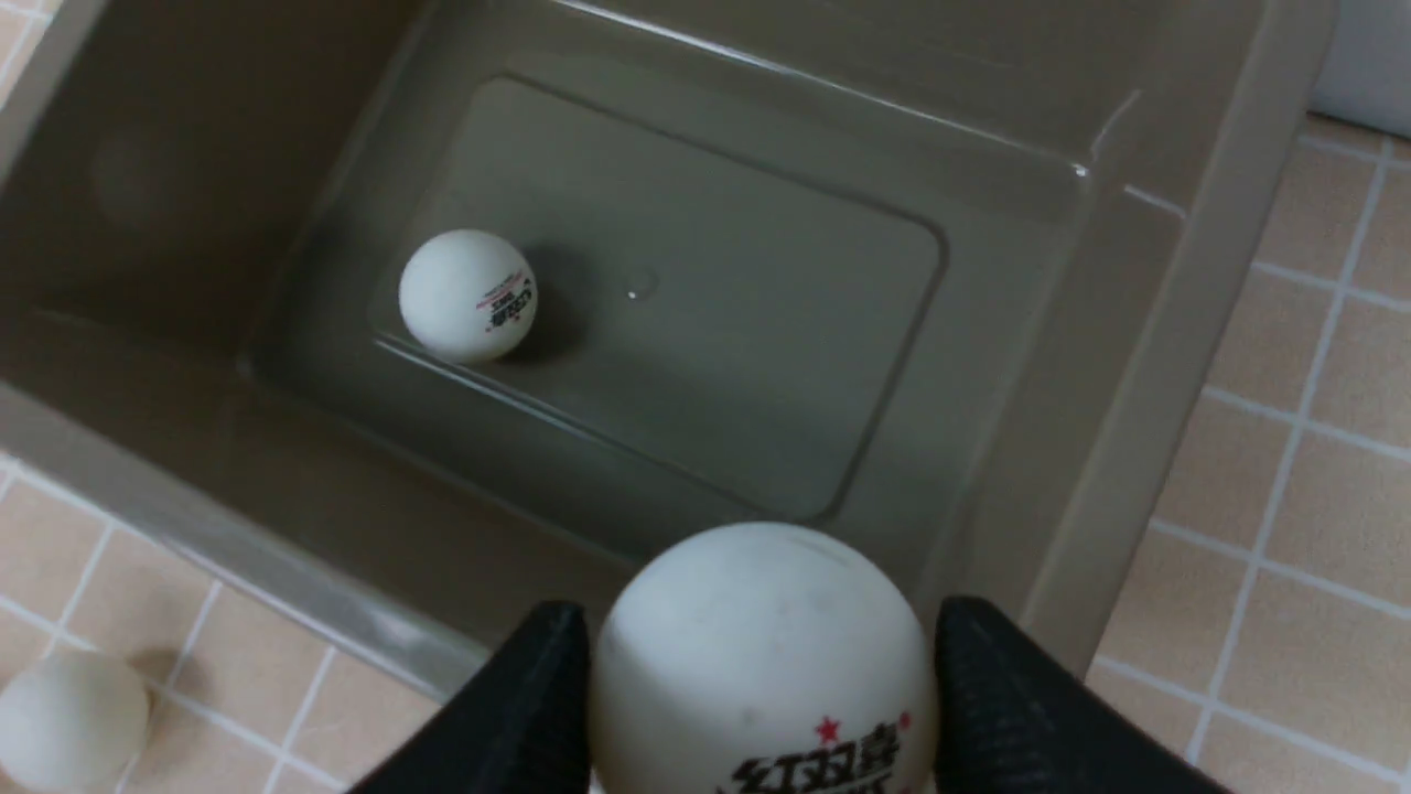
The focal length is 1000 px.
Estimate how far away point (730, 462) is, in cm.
29.9
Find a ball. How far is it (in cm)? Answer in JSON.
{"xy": [762, 687], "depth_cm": 9.7}
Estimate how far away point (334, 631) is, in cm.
21.4
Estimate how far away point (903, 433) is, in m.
0.292
